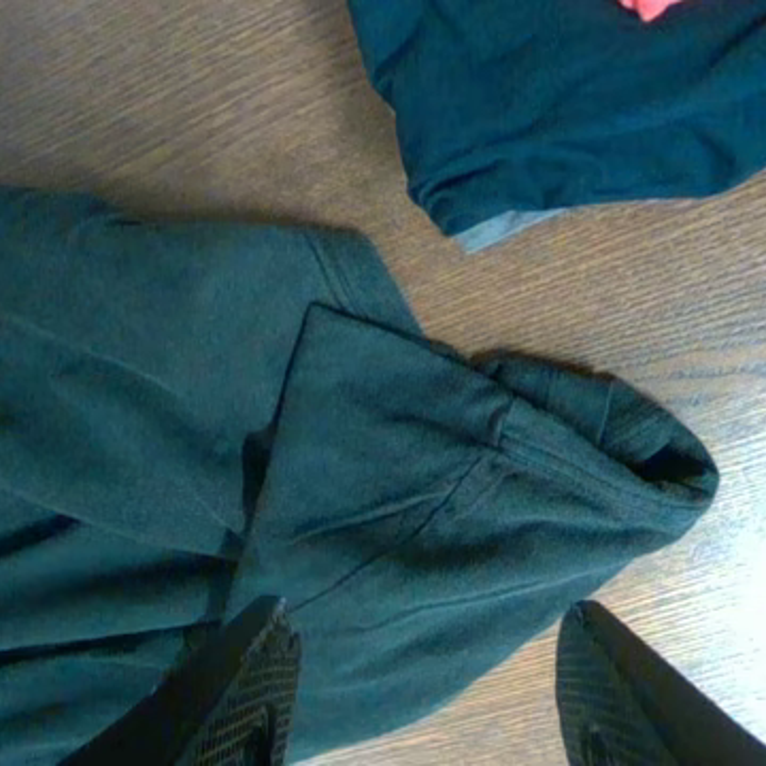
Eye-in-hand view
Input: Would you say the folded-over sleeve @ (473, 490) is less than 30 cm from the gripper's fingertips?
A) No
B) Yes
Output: B
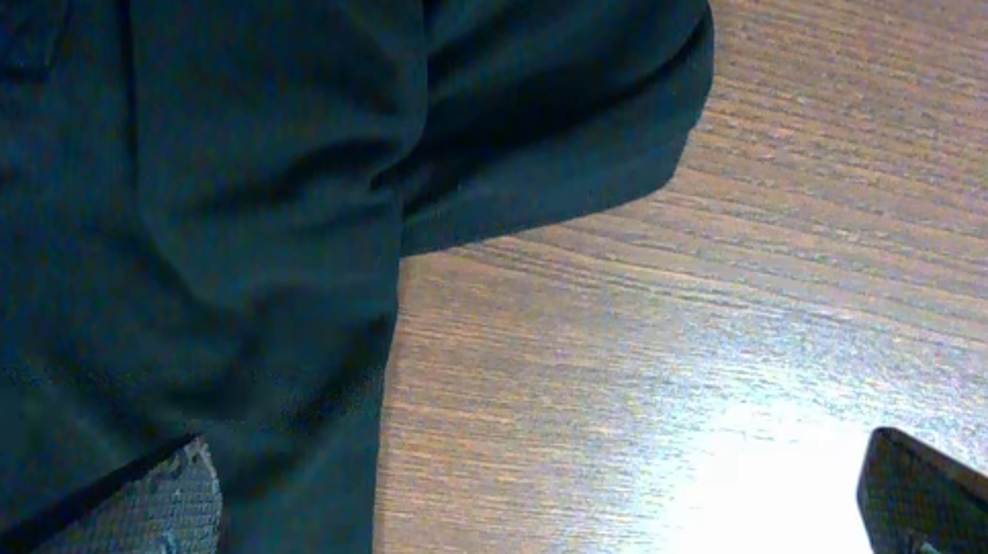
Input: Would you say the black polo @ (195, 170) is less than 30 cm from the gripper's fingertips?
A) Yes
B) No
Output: A
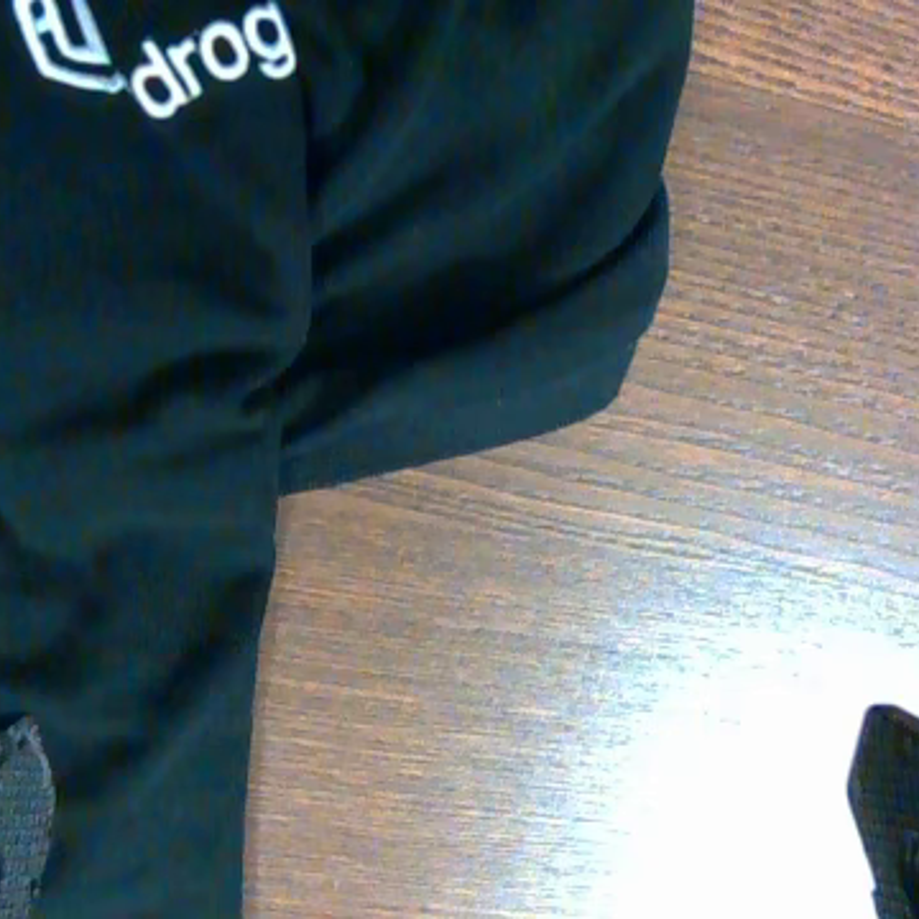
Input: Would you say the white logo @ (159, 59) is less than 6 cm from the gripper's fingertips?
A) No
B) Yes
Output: A
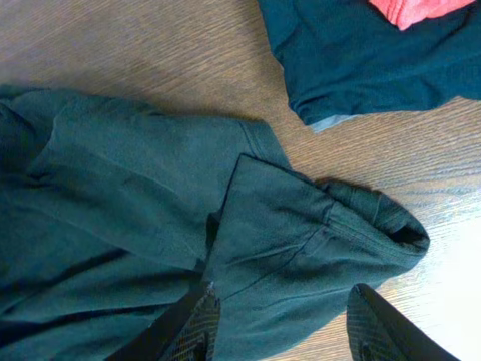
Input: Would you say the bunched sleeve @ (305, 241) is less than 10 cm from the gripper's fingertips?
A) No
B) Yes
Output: A
